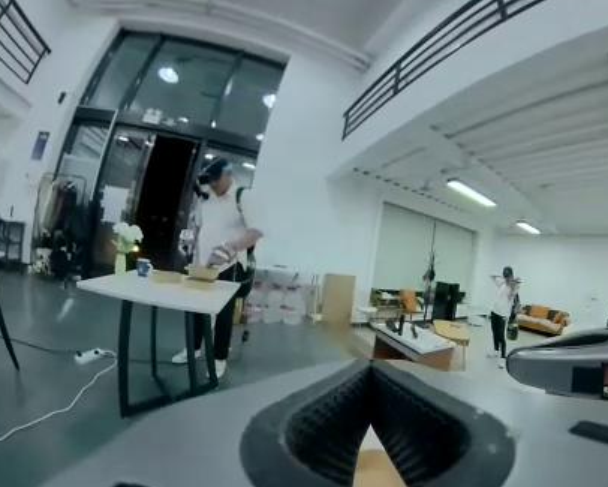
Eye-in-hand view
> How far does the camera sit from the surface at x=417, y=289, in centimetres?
448.7 cm
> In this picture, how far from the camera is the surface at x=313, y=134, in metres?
3.761 m
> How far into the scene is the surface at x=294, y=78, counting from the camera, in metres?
3.628 m
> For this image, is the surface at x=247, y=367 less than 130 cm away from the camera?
No
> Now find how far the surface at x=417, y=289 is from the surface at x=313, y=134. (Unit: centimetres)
383.6 cm
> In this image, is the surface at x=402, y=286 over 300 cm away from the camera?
Yes
